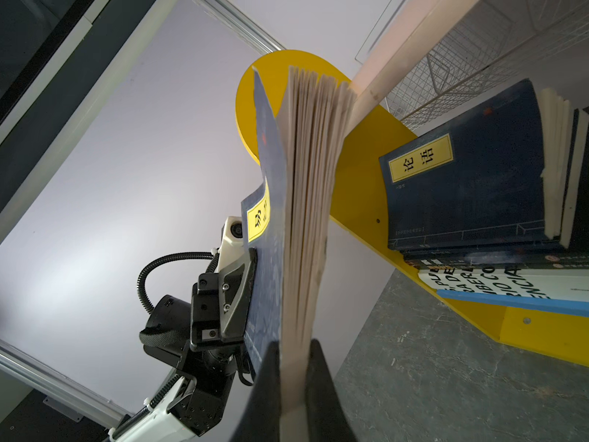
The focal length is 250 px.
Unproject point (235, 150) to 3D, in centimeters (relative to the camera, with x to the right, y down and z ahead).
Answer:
(-17.9, -19.8, 73.4)

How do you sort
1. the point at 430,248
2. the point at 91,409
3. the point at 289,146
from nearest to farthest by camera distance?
1. the point at 289,146
2. the point at 430,248
3. the point at 91,409

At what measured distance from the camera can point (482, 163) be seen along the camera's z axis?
0.814 feet

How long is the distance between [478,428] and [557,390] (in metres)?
0.114

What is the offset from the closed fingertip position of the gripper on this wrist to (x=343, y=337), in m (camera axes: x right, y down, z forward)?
(0.147, 0.275, 0.649)

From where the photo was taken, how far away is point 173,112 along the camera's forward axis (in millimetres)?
700

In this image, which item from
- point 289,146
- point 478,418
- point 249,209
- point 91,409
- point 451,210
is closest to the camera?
point 289,146

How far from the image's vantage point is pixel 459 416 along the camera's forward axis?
39.7 cm

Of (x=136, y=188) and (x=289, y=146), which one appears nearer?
(x=289, y=146)

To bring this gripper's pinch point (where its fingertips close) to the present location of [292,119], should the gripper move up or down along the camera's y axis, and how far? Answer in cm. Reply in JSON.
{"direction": "up", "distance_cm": 7.8}

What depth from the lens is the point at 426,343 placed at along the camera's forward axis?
20.38 inches

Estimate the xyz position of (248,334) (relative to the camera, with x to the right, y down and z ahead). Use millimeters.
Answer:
(-40, 92, 217)

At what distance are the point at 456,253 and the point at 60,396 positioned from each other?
937mm

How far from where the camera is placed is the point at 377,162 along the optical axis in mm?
386

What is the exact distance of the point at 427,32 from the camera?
0.113m

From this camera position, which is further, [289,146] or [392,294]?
[392,294]

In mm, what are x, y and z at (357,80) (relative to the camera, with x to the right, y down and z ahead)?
(46, -97, 180)

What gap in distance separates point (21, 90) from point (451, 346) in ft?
7.831

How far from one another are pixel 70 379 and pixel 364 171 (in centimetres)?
88.1

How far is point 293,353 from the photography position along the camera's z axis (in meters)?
0.078

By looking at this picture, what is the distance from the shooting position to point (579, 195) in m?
0.205

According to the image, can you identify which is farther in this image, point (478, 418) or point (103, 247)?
point (103, 247)

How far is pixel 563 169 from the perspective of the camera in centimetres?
20.8

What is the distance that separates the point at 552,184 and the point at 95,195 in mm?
880

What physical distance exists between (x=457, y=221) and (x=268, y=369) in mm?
264

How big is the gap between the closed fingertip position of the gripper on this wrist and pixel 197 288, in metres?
0.195

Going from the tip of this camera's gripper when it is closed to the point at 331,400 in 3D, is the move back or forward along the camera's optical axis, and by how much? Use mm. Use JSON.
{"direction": "back", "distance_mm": 30}
